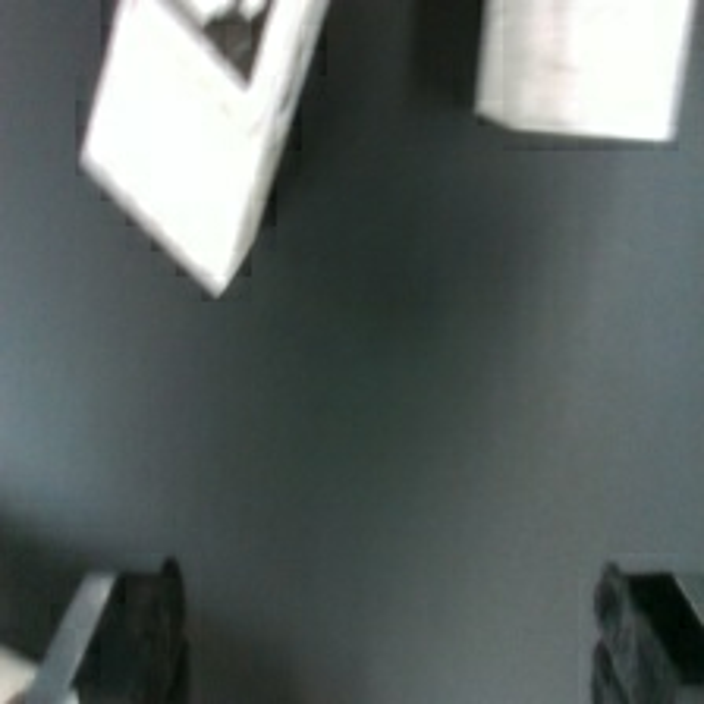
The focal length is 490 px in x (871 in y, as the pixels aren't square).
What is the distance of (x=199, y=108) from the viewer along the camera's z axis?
0.096m

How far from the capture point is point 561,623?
151 mm

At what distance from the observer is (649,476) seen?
0.469 ft

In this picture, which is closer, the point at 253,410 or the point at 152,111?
the point at 152,111

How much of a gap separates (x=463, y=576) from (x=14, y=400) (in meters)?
0.129

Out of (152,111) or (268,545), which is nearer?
(152,111)

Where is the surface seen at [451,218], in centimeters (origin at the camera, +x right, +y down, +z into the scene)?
(2.4, -1.9, 12.9)

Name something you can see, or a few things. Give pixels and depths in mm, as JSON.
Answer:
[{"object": "tilted white block", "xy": [205, 127], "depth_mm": 96}, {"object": "cropped white block", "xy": [598, 64], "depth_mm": 92}]

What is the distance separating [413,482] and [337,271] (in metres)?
0.040

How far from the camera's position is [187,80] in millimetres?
95

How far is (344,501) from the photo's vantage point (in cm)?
14.1

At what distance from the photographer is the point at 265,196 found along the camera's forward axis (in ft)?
0.402

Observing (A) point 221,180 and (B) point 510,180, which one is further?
(B) point 510,180

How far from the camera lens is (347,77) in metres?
0.123

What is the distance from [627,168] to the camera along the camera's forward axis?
128 mm

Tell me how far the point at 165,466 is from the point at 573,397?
0.114m

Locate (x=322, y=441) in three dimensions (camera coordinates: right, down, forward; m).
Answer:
(-0.010, 0.015, 0.138)

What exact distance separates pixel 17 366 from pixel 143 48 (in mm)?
73
